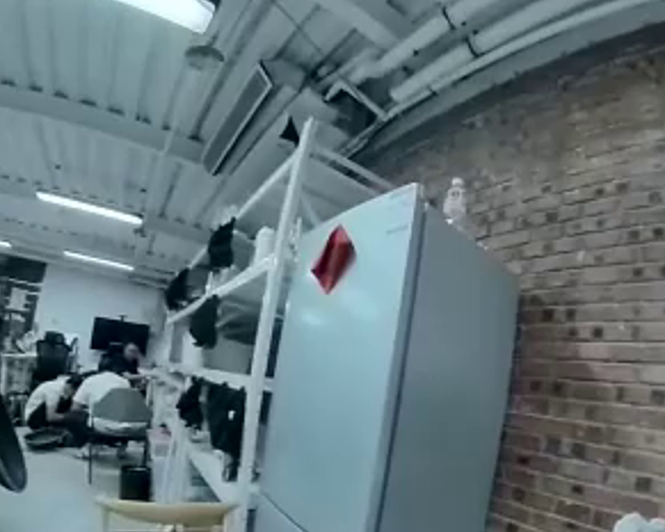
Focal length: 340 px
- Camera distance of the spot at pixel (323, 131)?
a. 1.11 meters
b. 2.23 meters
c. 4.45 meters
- b
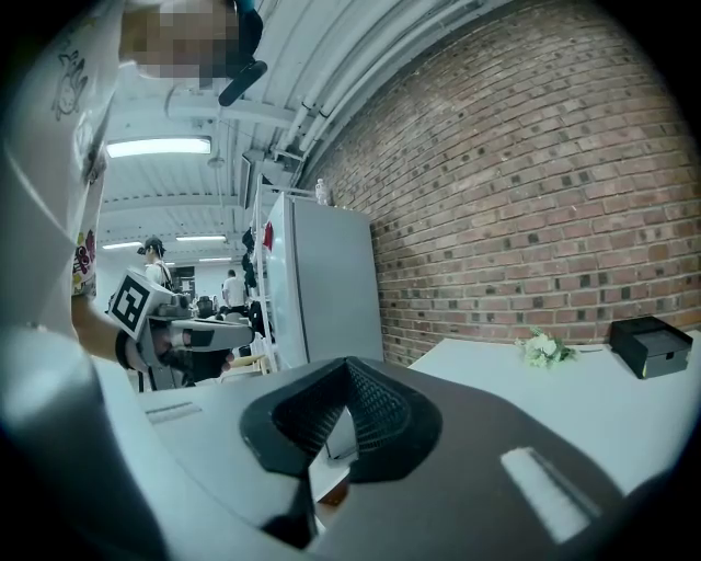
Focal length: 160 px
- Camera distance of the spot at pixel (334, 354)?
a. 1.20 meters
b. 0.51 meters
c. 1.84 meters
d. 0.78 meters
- d
